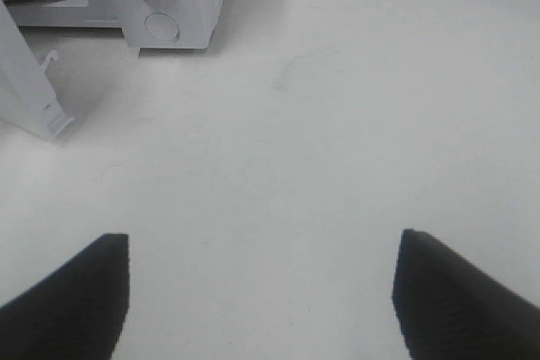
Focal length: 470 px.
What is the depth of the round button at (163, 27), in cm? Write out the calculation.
Physical span: about 3.5 cm
Opposite edges: (146, 27), (178, 27)
Apparent span = 178 - 146 = 32 px
Depth = focal length * physical span / apparent span = 470 * 3.5 / 32 = 51.4 cm
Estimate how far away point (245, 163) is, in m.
0.441
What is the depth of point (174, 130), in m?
0.475
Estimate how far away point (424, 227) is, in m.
0.387
